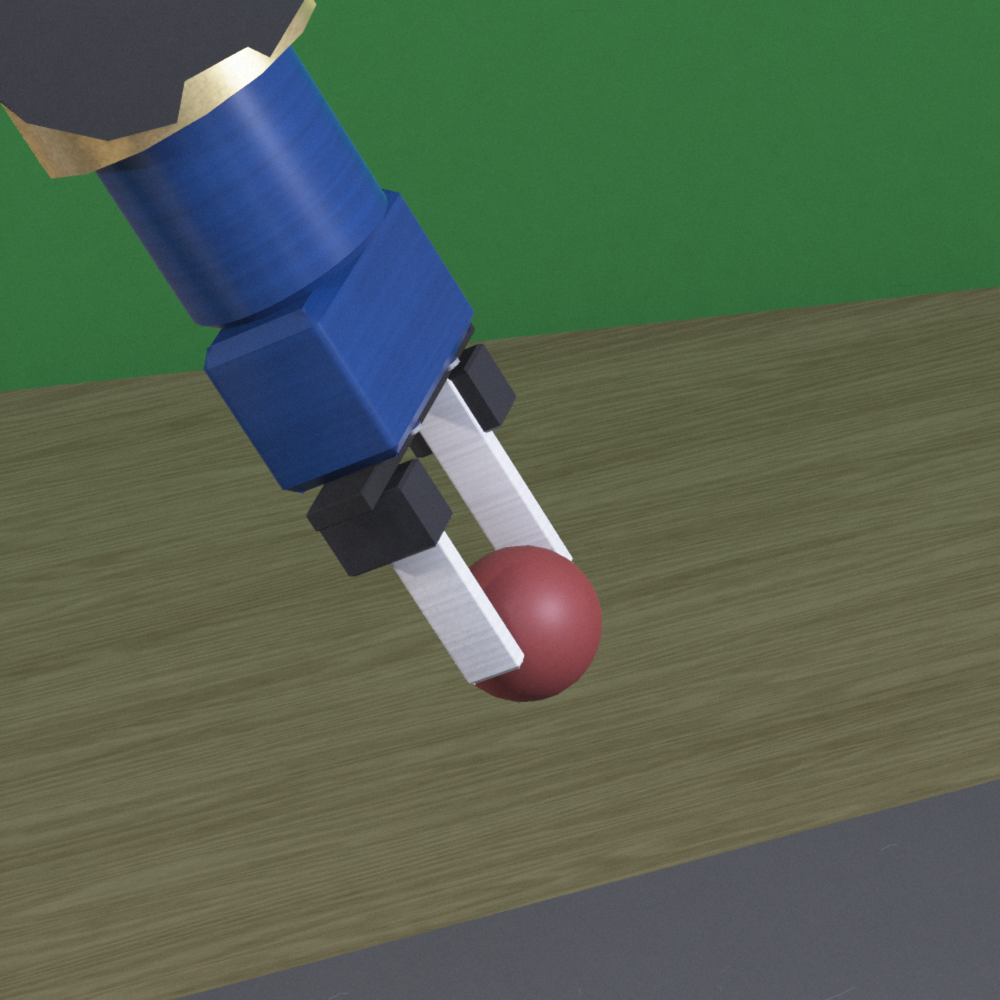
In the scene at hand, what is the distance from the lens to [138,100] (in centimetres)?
115.8

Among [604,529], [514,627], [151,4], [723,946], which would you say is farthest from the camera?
[604,529]

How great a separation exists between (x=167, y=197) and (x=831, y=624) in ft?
7.72

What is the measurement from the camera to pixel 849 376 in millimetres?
3864

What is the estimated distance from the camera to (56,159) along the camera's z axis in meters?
1.19

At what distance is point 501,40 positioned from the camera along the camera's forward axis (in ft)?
12.46

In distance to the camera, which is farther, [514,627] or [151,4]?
[514,627]

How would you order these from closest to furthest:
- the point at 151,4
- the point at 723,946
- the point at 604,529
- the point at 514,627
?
the point at 151,4 < the point at 514,627 < the point at 723,946 < the point at 604,529

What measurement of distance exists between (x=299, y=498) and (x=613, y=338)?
37.4 cm

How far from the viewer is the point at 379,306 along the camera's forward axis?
121.7 centimetres

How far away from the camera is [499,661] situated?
1.24 m

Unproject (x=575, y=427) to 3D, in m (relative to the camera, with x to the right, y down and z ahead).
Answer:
(0.062, -0.059, 3.790)

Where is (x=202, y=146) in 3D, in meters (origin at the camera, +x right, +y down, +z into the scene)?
(-0.076, -0.090, 1.181)

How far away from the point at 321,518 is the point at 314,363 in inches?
1.65

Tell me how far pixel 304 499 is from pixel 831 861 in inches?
80.11

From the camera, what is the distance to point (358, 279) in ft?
3.98

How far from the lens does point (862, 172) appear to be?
154.55 inches

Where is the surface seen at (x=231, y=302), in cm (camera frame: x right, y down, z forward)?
(-6.9, -5.1, 120.0)

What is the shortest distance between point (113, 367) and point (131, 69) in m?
2.72

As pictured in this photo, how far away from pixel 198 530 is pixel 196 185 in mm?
2469

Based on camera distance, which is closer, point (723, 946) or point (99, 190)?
point (723, 946)

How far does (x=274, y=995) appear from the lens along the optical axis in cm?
160.7

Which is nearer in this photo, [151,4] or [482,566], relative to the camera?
[151,4]
